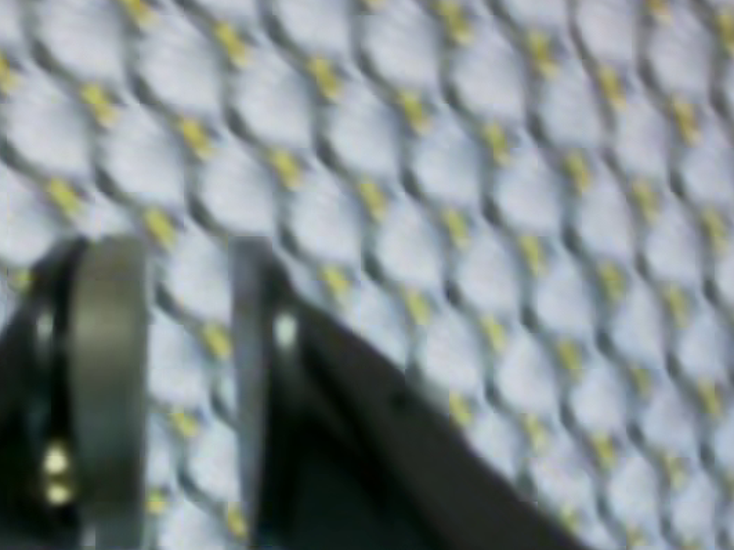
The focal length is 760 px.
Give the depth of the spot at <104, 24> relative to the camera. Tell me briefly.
Looking through the camera, the spot at <104, 24> is about 7.4 inches away.
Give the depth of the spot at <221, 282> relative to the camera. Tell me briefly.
Looking through the camera, the spot at <221, 282> is about 8.3 inches away.
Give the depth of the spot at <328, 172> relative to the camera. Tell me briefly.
Looking through the camera, the spot at <328, 172> is about 8.6 inches away.
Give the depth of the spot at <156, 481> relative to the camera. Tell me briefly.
Looking through the camera, the spot at <156, 481> is about 8.4 inches away.
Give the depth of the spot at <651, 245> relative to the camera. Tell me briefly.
Looking through the camera, the spot at <651, 245> is about 10.3 inches away.
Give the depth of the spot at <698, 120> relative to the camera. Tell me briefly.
Looking through the camera, the spot at <698, 120> is about 10.2 inches away.
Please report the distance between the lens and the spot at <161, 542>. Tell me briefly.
From the viewpoint of this photo, the spot at <161, 542> is 8.6 inches away.
